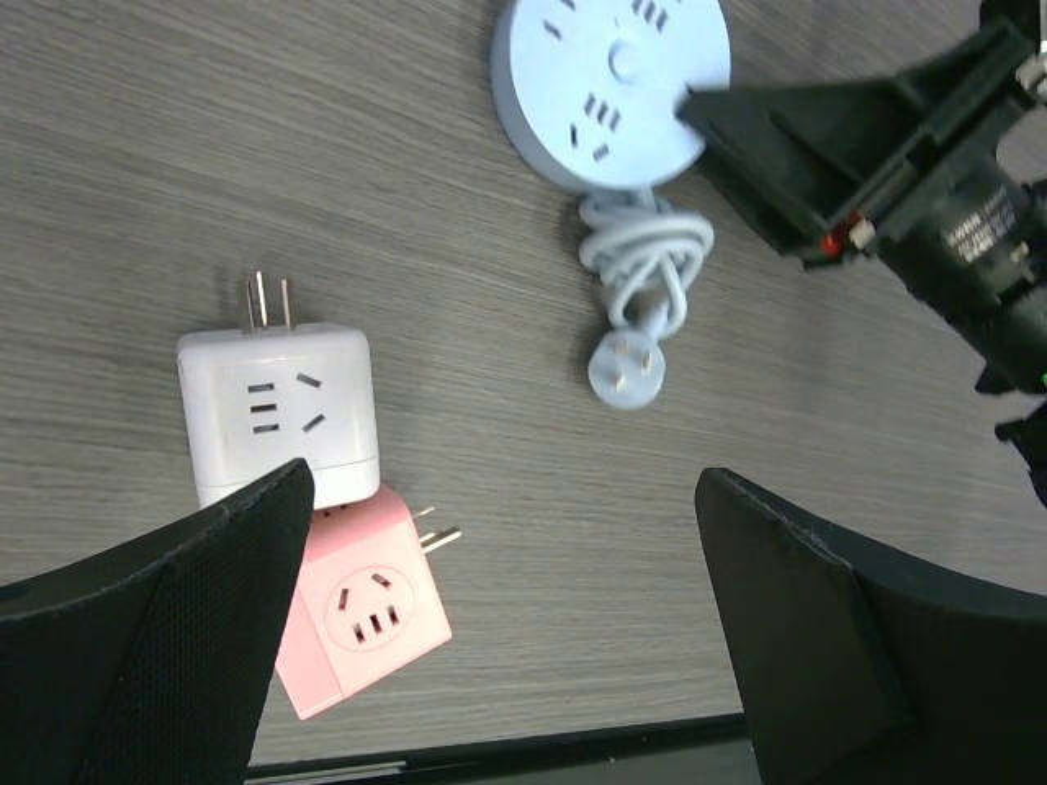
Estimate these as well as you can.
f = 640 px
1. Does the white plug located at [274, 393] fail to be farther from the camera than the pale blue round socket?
yes
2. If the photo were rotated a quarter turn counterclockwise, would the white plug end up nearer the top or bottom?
bottom
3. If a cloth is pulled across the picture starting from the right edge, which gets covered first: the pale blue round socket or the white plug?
the pale blue round socket
